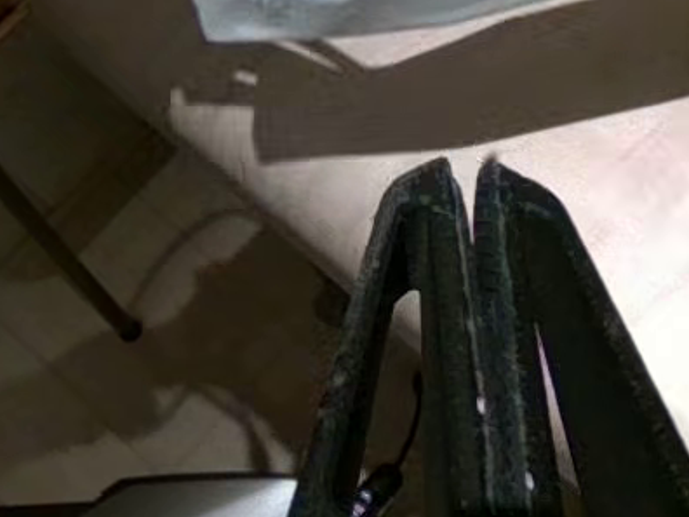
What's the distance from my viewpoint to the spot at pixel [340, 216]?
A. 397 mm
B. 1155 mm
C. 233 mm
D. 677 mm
A
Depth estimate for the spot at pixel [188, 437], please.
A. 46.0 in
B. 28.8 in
A
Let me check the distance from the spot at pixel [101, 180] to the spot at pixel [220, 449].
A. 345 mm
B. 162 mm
A
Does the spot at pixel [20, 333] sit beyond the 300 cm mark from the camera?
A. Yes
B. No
B
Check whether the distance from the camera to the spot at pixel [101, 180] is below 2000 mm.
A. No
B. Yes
B
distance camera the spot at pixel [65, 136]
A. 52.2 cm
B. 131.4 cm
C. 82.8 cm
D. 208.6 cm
B
